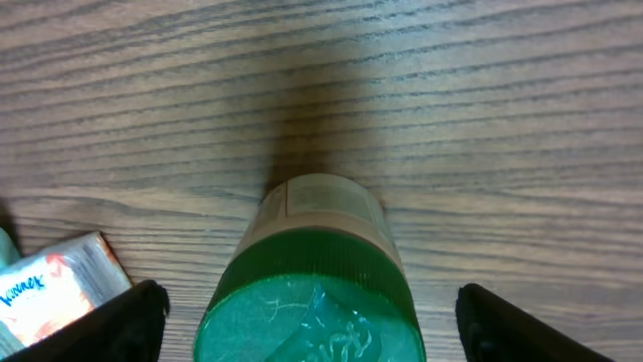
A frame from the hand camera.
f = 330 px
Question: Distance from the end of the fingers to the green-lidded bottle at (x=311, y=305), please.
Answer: Around 1.6 cm, I'd say.

